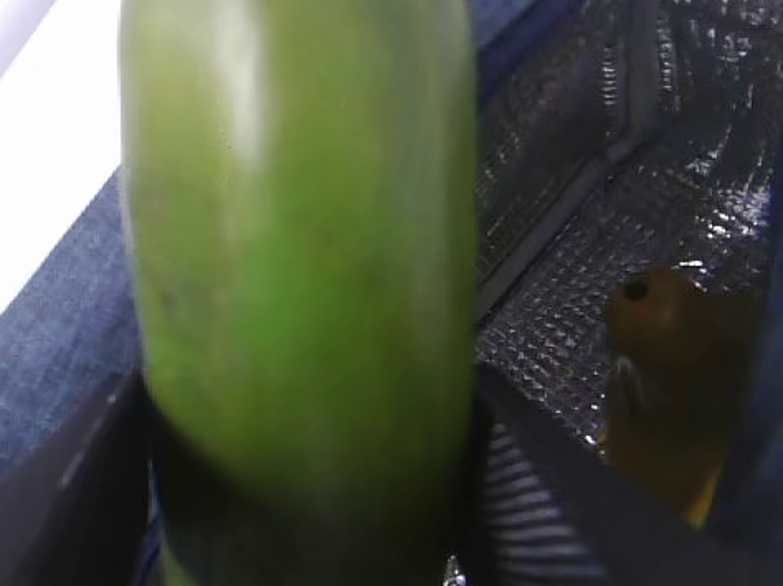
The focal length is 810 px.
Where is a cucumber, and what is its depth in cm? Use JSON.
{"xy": [298, 88], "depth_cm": 7.8}
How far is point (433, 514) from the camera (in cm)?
10.1
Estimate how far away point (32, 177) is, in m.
0.556
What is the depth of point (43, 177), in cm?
54.8
